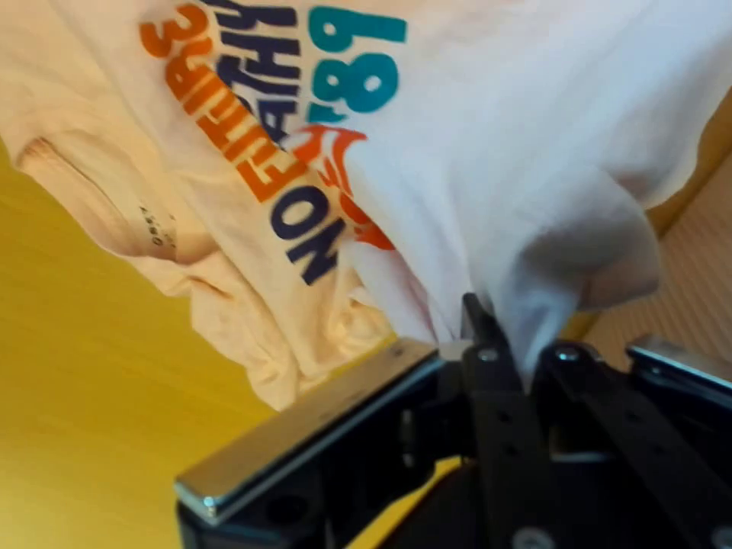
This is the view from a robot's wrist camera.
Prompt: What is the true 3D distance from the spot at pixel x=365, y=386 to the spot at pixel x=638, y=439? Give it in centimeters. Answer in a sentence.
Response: A straight line from the spot at pixel x=365, y=386 to the spot at pixel x=638, y=439 would be 5.2 cm long.

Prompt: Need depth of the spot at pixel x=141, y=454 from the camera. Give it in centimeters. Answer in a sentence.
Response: The spot at pixel x=141, y=454 lies at roughly 54.0 cm from the camera.

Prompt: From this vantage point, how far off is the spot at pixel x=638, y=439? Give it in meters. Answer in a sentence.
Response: The spot at pixel x=638, y=439 lies at roughly 0.089 m from the camera.

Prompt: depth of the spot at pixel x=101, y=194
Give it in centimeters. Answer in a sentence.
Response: Seen from the camera, the spot at pixel x=101, y=194 lies at a depth of 36.6 cm.

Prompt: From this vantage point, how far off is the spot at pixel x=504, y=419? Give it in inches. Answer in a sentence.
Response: The spot at pixel x=504, y=419 sits 3.8 in from the camera.

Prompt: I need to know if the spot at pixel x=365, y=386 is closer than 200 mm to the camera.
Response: Yes.

